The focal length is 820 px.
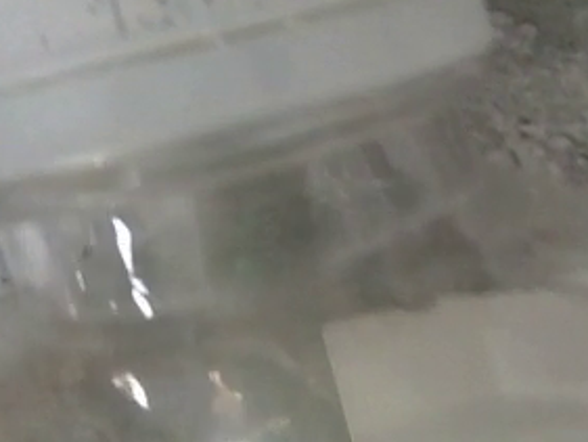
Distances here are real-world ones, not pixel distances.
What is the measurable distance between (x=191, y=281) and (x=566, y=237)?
0.04m

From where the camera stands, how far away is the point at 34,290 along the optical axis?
95 mm

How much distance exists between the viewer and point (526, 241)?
8.2 centimetres

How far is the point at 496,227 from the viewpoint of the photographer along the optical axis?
0.273ft

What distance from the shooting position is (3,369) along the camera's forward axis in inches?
3.84

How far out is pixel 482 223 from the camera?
3.28 inches

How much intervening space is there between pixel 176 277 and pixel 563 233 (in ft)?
0.13

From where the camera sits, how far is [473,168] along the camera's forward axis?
0.08 meters

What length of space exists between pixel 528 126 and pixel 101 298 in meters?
0.05

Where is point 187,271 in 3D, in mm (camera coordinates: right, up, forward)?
(-11, -5, 87)

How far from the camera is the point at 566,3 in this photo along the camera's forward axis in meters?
0.08

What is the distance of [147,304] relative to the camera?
0.09 m

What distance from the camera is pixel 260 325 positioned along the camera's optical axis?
86mm

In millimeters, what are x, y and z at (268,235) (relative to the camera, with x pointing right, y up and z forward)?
(-2, -1, 85)

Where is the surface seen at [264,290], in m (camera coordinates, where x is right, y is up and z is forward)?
(-0.003, -0.007, 0.086)
